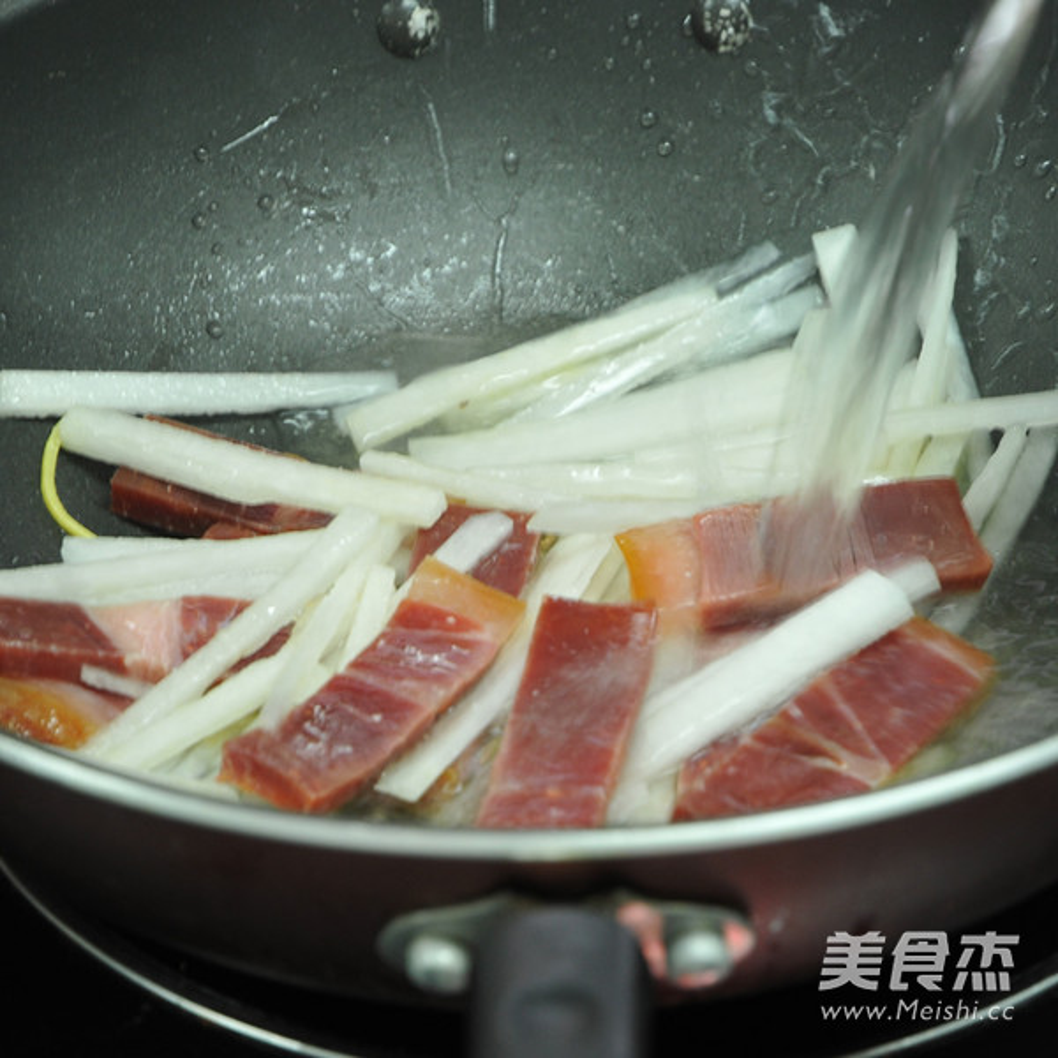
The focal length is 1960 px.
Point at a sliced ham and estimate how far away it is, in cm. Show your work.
Location: (745, 552)
Opposite edges: (632, 577), (970, 528)
Apparent size = √((970 - 632)² + (577 - 528)²) = 342 px
True size ≈ 5.8 cm
Depth = focal length × true size / apparent size = 1960 × 5.8 / 342 = 33.2 cm
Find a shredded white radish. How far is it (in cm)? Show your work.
Location: (238, 469)
Opposite edges: (59, 427), (439, 512)
Apparent size = √((439 - 59)² + (512 - 427)²) = 389 px
True size ≈ 7.1 cm
Depth = focal length × true size / apparent size = 1960 × 7.1 / 389 = 35.8 cm
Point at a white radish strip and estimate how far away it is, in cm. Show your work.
Location: (554, 357)
Opposite edges: (357, 441), (776, 258)
Apparent size = √((776 - 357)² + (441 - 258)²) = 457 px
True size ≈ 8.9 cm
Depth = focal length × true size / apparent size = 1960 × 8.9 / 457 = 38.2 cm
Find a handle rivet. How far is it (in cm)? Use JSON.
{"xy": [438, 963], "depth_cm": 24.4}
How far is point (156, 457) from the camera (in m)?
0.36
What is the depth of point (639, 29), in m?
0.38
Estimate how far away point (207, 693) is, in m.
0.33
